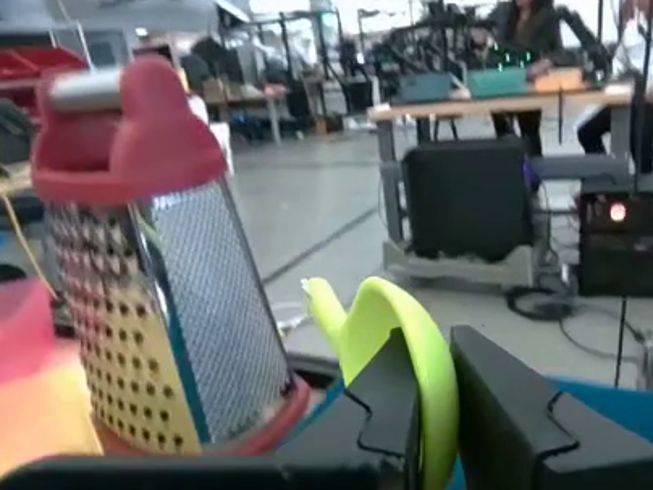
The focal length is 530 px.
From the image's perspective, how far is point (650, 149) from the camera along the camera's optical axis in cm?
253.6

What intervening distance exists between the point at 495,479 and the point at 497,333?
7.073 feet

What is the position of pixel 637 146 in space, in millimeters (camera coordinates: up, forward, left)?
(464, 2304, -1457)

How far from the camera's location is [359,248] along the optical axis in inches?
124.80

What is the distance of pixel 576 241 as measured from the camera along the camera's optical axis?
7.938ft

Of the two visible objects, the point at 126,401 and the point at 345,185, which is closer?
the point at 126,401

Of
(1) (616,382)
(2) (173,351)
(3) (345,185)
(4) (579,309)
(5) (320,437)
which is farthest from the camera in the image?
(3) (345,185)

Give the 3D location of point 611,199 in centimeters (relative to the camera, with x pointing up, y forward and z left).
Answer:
(19.5, 211.1, -121.8)

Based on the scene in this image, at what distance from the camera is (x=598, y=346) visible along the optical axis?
73.62 inches

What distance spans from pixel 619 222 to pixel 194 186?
2.259 meters

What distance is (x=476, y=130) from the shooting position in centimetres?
284.6

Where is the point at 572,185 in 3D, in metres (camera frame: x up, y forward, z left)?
(0.301, 2.506, -1.238)

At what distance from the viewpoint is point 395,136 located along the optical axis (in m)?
2.692

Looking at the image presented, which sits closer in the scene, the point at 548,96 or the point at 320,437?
the point at 320,437

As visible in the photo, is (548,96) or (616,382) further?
(548,96)

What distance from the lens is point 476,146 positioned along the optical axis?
2301 millimetres

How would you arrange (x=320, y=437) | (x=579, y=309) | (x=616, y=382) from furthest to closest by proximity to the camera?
(x=579, y=309) > (x=616, y=382) > (x=320, y=437)

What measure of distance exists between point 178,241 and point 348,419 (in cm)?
25.6

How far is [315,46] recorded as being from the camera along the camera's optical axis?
519.5 centimetres

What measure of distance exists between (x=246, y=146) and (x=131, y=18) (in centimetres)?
158.8

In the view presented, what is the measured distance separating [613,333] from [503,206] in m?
0.725

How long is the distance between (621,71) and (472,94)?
2.381 ft

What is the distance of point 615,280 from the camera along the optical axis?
2210mm
